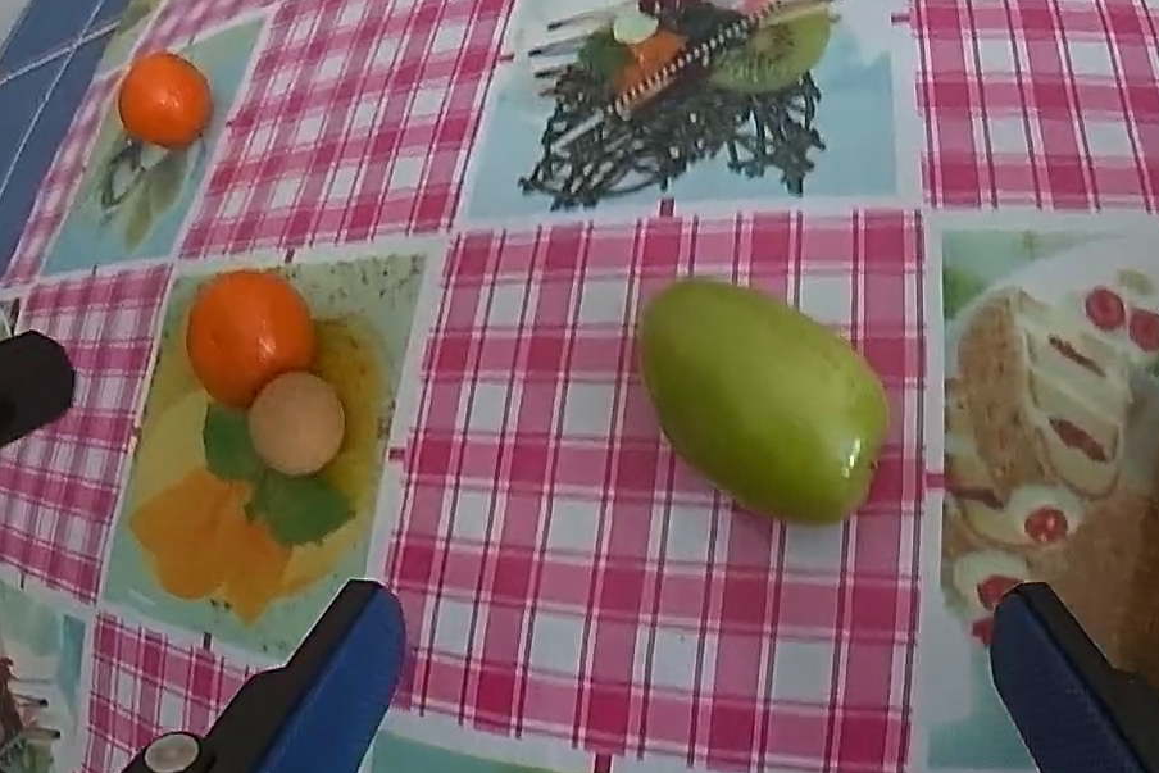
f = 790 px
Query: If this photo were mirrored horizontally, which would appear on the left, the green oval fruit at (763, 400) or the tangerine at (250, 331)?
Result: the green oval fruit
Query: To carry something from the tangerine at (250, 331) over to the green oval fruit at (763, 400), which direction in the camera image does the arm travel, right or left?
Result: right
